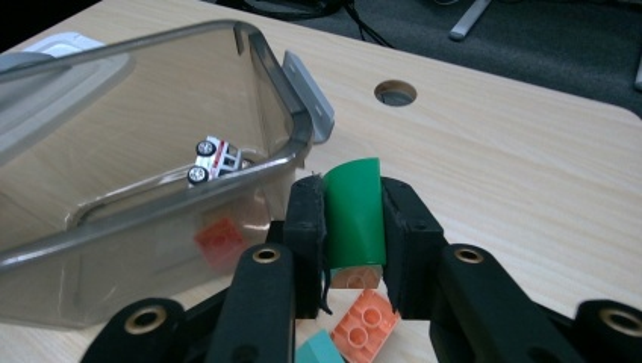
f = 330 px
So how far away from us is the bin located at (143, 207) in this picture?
Roughly 6.0 inches.
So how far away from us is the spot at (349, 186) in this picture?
Roughly 3.8 inches.
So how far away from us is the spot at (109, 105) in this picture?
Roughly 10.5 inches.
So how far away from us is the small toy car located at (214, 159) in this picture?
Roughly 11.2 inches.
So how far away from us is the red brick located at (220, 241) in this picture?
Roughly 8.5 inches.
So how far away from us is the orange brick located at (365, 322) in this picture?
Roughly 8.7 inches.
